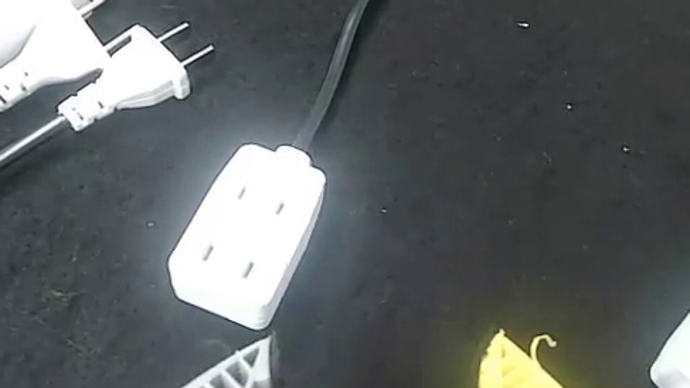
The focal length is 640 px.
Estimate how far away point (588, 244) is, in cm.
21.2
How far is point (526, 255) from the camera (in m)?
0.207
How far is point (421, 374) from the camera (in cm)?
18.7
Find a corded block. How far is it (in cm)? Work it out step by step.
Pixel: (237, 255)
Edge pixels: (201, 205), (302, 255)
Apparent size = sqrt((302 - 201)**2 + (255 - 205)**2) = 113 px
True size ~ 3.1 cm
Depth = focal length * true size / apparent size = 640 * 3.1 / 113 = 17.6 cm
